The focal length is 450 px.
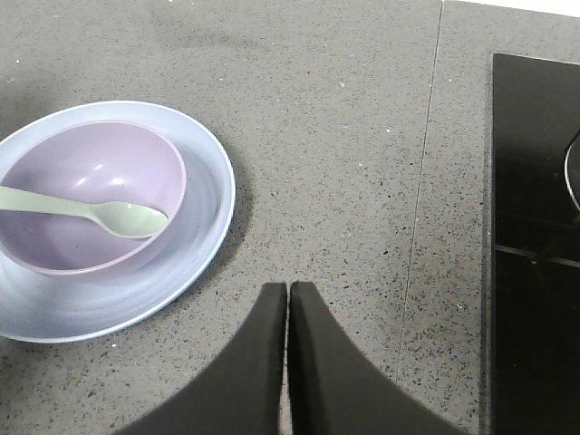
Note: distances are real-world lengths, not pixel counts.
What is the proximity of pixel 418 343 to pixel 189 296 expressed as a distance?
16.8 centimetres

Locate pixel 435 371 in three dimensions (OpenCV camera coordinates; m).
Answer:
(0.097, 0.113, 0.303)

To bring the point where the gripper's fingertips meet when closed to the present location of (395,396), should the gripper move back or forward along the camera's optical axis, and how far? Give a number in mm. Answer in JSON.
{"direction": "back", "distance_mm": 51}

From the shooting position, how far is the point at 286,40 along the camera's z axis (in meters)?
0.541

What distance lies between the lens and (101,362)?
31.0cm

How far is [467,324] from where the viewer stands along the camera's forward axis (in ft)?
1.060

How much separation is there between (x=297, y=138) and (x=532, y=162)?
0.708 ft

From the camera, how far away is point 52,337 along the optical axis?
29.1 centimetres

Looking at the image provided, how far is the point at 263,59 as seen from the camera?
51.8 centimetres

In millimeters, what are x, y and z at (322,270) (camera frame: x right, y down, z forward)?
(25, 54, 351)

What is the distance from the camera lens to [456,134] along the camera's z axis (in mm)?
438

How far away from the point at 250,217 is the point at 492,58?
34.1 cm

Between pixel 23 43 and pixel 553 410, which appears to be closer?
pixel 553 410

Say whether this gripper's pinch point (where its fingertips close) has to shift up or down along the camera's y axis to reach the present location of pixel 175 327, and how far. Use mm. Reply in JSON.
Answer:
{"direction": "down", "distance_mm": 60}

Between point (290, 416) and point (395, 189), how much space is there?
0.678 ft

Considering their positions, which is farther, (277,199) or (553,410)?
(277,199)

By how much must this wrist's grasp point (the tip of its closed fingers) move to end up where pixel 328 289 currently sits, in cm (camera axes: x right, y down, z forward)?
(2.9, 3.7, 22.1)

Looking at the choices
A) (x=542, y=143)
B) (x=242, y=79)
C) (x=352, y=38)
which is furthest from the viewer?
(x=352, y=38)

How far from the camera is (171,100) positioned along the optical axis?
0.477m

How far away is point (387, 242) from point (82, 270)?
225mm

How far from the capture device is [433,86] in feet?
1.581

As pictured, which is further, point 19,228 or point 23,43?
point 23,43

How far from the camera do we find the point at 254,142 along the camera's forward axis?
0.436m

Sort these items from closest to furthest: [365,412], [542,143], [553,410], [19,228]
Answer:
[365,412] < [553,410] < [19,228] < [542,143]

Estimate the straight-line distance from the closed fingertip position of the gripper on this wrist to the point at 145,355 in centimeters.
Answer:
23.0

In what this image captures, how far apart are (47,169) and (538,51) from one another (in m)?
0.525

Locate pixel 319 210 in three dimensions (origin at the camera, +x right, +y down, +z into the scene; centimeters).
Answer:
(2.5, 0.8, 38.6)
